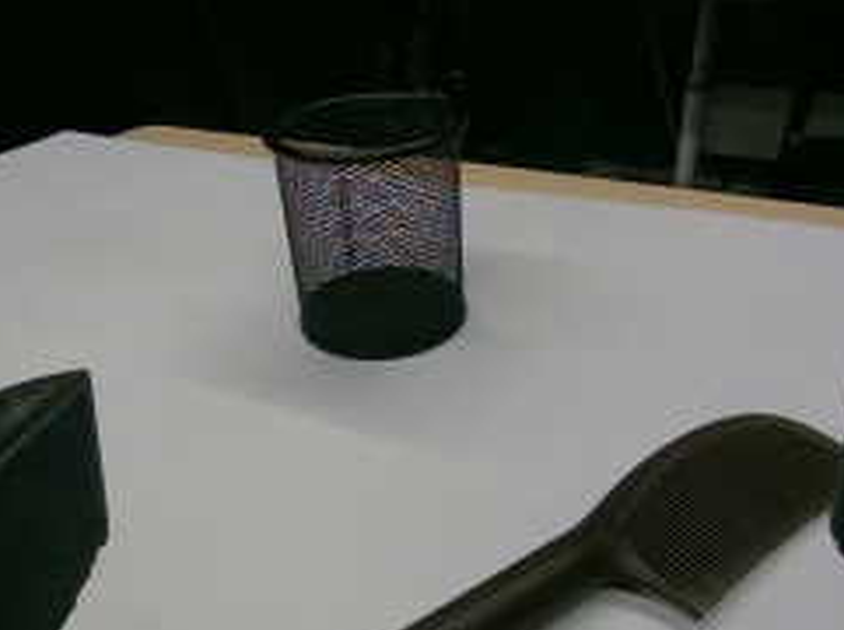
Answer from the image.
Q1. Tell me how wide the cup is.
A1. 7.5 centimeters wide.

Q2. What's the range from the camera to the cup?
A2. 30.6 centimeters, roughly.

Q3. What would a ruler say the cup is, lengthwise?
A3. Roughly 12.6 centimeters at its longest.

